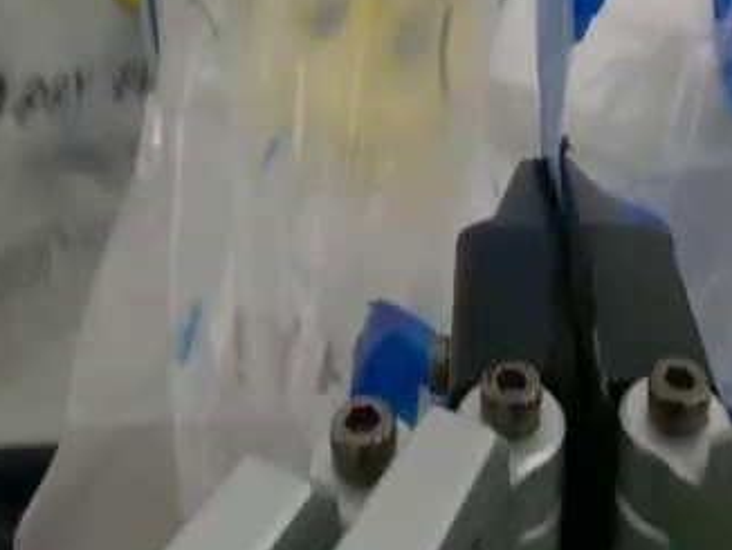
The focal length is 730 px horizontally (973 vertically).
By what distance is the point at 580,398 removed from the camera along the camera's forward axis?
9.5 cm

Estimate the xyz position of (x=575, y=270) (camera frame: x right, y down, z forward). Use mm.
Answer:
(33, 0, 109)

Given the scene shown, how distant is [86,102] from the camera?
364 mm

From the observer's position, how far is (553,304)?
0.338 ft

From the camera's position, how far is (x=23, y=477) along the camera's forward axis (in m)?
0.543

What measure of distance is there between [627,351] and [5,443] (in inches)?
20.48

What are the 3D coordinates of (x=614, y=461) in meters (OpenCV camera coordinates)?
(0.031, 0.018, 0.089)

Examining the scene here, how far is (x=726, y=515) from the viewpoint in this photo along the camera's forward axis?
73mm

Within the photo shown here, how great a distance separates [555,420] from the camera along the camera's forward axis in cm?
8.7

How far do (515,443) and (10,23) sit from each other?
0.935 feet

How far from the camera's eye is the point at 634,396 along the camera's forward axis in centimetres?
8.7

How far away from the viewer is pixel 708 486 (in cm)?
7.5

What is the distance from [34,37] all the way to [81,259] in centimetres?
16.0

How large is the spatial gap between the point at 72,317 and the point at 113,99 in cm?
15.4

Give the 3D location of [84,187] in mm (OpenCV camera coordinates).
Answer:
(-140, -34, 397)

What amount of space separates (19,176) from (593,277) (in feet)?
0.995

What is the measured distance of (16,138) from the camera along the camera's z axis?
0.333 m
